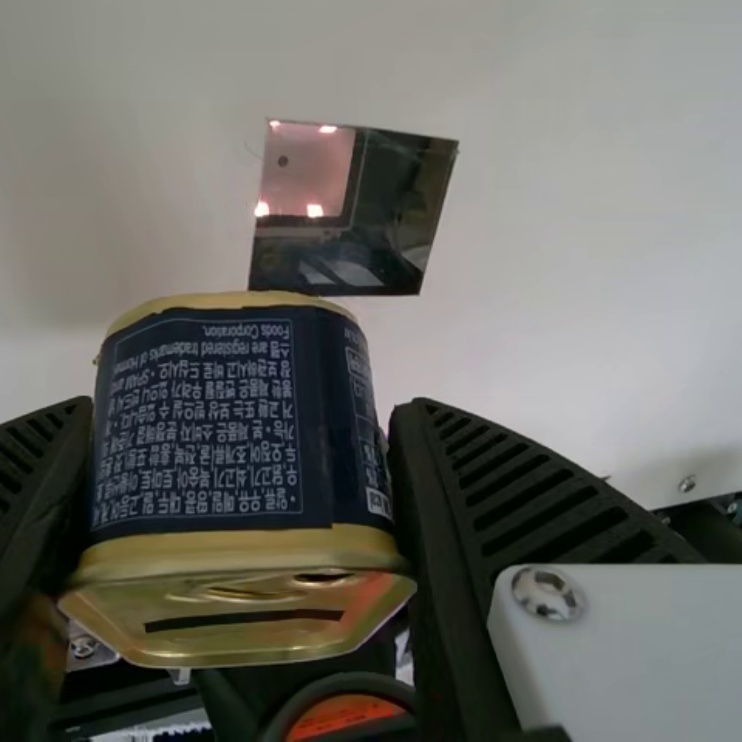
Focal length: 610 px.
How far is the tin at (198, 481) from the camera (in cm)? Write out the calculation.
Real size ≈ 4.9 cm
Opposite edges: (92, 488), (387, 470)
Size in the image = √((387 - 92)² + (488 - 470)²) = 296 px
Distance from the camera = focal length × real size / size in the image = 610 × 4.9 / 296 = 10.1 cm
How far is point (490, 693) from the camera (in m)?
0.063
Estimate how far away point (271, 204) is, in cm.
19.5
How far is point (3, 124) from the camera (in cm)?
15.7
